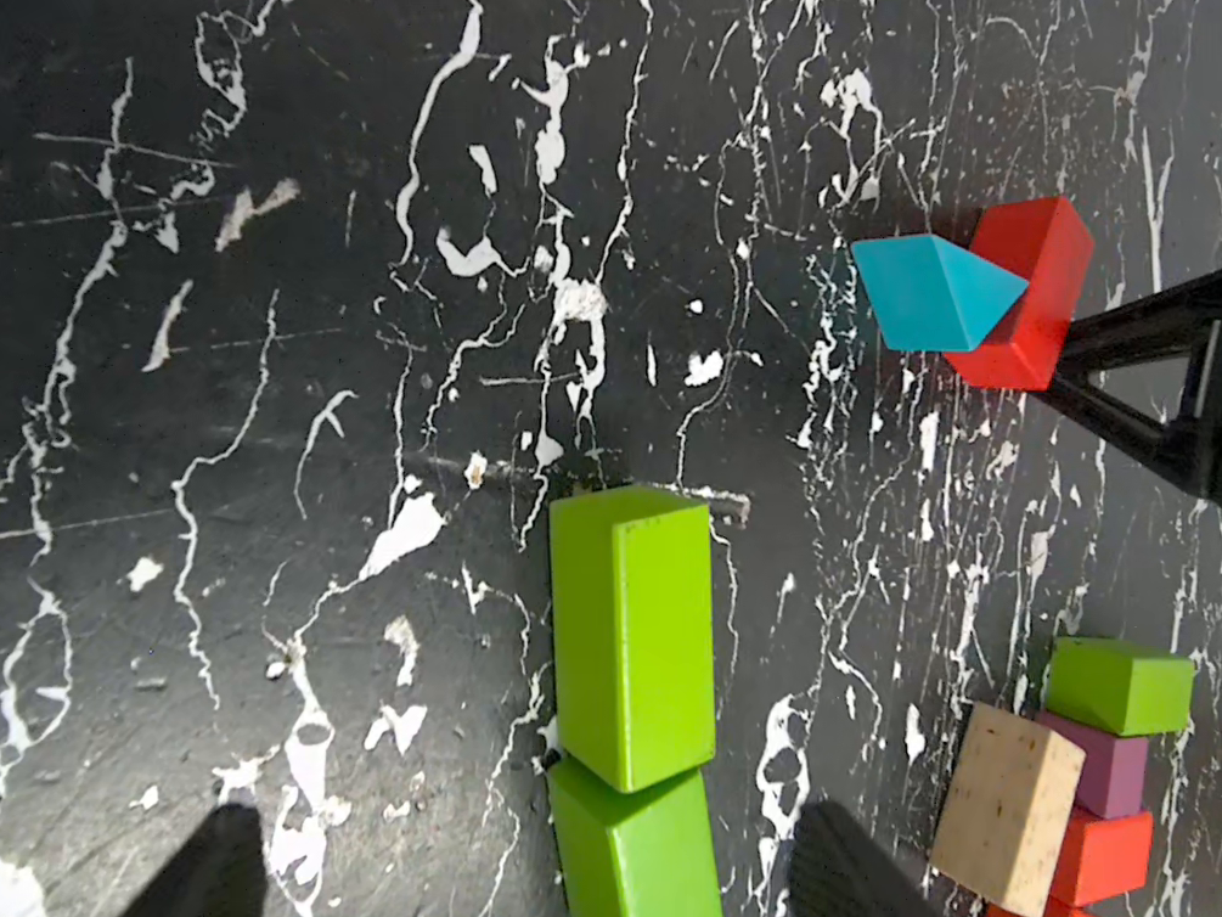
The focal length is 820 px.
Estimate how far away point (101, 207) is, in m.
0.153
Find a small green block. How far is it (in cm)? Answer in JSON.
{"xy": [1121, 688], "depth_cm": 31.8}
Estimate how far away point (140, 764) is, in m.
0.160
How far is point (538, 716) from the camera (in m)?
0.209
